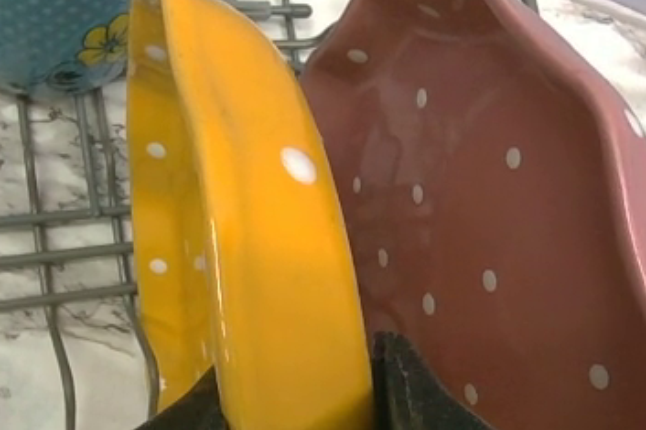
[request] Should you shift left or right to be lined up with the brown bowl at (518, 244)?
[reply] right
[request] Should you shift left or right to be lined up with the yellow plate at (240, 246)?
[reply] left
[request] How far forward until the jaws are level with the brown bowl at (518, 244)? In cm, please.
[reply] 3.7cm
